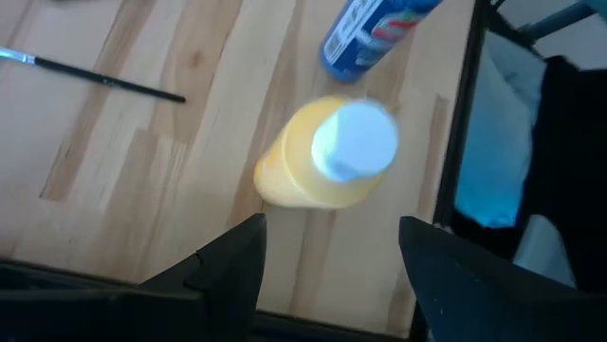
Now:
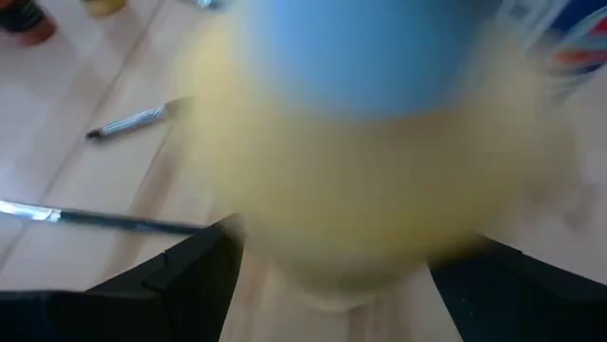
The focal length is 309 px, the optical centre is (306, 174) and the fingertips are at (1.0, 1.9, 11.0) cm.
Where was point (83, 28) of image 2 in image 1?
out of view
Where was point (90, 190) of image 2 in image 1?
[57, 44]
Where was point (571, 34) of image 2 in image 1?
[379, 26]
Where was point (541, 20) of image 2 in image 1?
[359, 23]
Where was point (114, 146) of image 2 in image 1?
[73, 6]
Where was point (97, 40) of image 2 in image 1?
out of view
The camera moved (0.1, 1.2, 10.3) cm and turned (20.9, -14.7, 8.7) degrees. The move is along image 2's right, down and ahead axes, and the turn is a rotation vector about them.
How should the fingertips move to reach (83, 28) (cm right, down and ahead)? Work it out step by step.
Same point in image 1: out of view, so can't triangulate
Depth by eye ≈ 24.2 cm
Right of the camera ≈ -17.7 cm
Down from the camera ≈ -11.6 cm
Offset = (right, down, depth) - fingertips = (-17.7, -11.6, 24.2) - (1.0, 1.9, 11.0) = (-18.7, -13.5, 13.2) cm
Between the fingers? no
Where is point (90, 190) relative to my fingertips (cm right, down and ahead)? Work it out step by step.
Same point in image 1: (57, 44)
Lens distortion: small
Corrected for the turn = (57, 44) rotated by (-20.9, 14.7, -8.7) degrees = (171, 199)
Disparity in x = 171 - 90 = 81 px
Pixels from centre = 171 - 306 = -135 px
Depth = (focal length * move right - pixels from centre * move ahead) / disparity = (309 * 0.1 - (-135) * 10.3) / 81 = (30.9 - (-1390.5)) / 81 = 1421.4 / 81 = 17.5 cm
Right of the camera ≈ -12.4 cm
Down from the camera ≈ 0.9 cm
Offset = (right, down, depth) - fingertips = (-12.4, 0.9, 17.5) - (1.0, 1.9, 11.0) = (-13.4, -1.0, 6.5) cm
Between the fingers? no
